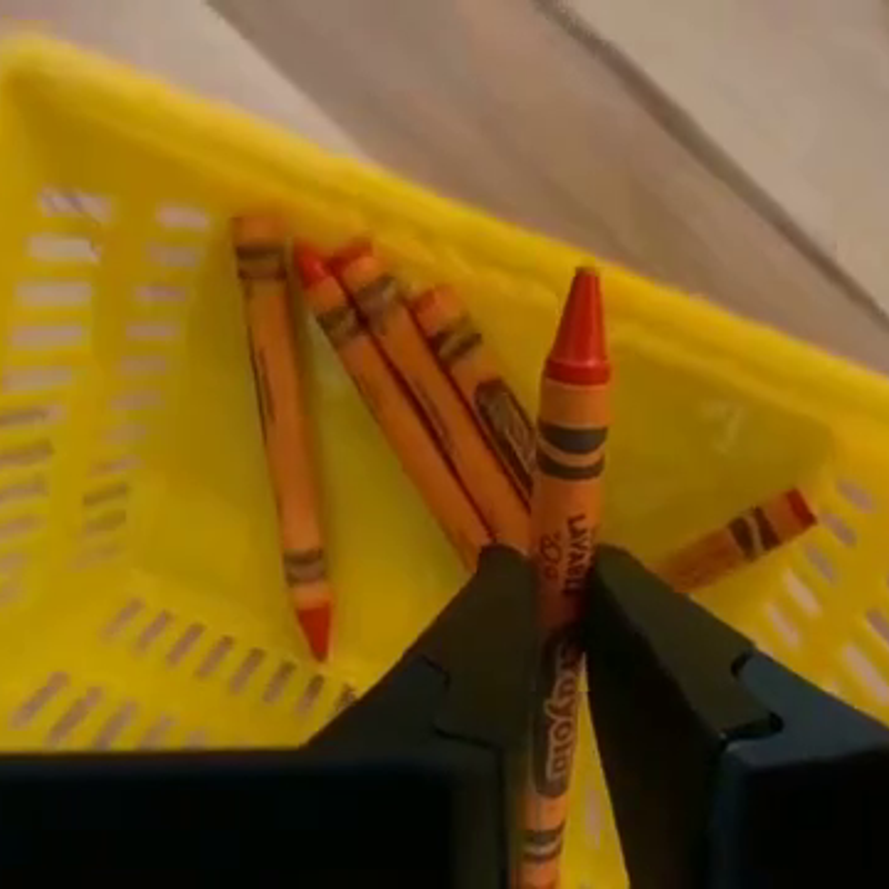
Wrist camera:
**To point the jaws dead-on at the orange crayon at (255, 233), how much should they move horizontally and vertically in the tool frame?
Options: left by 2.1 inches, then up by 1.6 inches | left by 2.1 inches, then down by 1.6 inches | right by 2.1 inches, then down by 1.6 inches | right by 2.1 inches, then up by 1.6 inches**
left by 2.1 inches, then up by 1.6 inches

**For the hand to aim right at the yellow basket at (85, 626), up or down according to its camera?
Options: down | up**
down

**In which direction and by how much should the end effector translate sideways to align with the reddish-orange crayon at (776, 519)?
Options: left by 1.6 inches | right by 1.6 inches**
right by 1.6 inches

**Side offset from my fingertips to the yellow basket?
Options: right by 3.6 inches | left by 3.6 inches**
left by 3.6 inches

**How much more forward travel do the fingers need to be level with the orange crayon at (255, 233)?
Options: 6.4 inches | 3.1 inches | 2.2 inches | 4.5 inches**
2.2 inches

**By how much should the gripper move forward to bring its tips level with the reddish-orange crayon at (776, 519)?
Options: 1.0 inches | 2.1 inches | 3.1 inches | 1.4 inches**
1.4 inches

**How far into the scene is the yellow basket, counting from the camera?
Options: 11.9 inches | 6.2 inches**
6.2 inches

